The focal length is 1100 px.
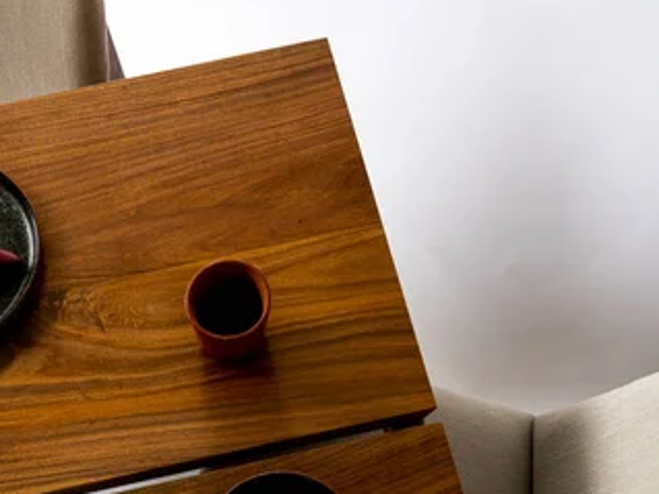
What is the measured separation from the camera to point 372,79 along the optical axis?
212cm

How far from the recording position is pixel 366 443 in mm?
1048

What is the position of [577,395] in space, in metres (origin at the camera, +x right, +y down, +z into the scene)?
(0.41, 0.25, 1.87)

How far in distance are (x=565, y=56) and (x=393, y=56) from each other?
1.06ft

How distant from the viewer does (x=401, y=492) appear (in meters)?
1.03

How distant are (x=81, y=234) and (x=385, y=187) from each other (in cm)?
95

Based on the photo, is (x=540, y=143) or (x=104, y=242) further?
(x=540, y=143)

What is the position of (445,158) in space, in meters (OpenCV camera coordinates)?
(0.21, -0.16, 2.03)

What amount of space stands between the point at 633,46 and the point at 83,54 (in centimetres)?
118

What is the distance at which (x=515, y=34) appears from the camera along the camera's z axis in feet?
7.06

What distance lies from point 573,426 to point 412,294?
716 mm

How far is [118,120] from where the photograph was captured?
3.92 ft

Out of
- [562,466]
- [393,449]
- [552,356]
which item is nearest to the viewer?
[393,449]

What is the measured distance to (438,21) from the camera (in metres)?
2.17

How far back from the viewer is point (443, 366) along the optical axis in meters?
1.88

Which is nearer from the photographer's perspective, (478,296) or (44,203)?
(44,203)

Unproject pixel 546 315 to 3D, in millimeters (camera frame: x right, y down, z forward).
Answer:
(366, 115, 1912)

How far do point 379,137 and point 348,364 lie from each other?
1.03m

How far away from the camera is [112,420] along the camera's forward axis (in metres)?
1.05

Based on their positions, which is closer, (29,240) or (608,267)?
(29,240)

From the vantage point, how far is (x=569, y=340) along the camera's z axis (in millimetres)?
1900

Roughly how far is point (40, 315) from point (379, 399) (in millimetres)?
351

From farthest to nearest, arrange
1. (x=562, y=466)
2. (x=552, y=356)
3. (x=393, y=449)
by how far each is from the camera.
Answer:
(x=552, y=356) → (x=562, y=466) → (x=393, y=449)
